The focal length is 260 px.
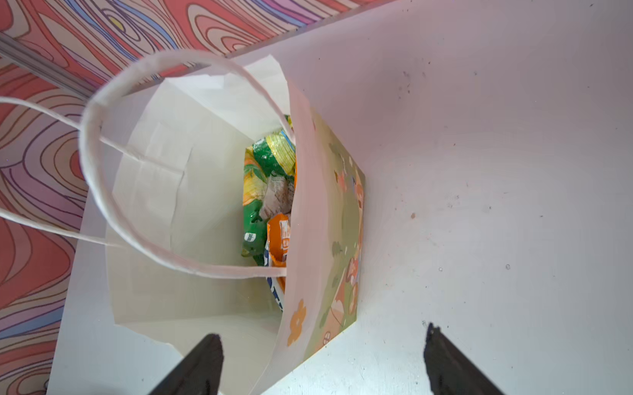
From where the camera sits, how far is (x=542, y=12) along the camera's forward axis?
0.386 meters

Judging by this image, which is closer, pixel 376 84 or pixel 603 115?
pixel 603 115

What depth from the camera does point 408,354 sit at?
341 millimetres

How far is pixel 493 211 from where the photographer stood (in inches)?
13.58

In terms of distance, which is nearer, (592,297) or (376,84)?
(592,297)

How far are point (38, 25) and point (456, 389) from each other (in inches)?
36.21

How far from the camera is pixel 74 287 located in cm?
62.0

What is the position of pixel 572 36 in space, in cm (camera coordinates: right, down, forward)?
(36.5, -21.4, 36.3)

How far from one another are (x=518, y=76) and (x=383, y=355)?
1.389ft

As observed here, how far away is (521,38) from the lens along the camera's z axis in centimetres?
38.8

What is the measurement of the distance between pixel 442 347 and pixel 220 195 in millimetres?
268

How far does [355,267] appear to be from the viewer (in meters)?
0.334

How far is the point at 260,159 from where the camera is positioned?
279mm

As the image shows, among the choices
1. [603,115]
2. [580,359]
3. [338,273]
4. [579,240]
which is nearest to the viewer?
[338,273]

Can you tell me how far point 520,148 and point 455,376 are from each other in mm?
385

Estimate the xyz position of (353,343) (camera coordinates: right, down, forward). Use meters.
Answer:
(0.054, 0.197, 0.368)

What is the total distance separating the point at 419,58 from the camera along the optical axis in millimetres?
440

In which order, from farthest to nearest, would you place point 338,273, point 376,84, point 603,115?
1. point 376,84
2. point 603,115
3. point 338,273

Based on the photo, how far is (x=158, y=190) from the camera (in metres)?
0.247

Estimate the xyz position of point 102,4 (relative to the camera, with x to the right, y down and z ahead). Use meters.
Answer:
(-0.438, -0.370, 0.539)

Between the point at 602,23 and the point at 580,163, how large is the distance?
0.646ft

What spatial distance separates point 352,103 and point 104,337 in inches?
26.51

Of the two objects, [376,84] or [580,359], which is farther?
[376,84]
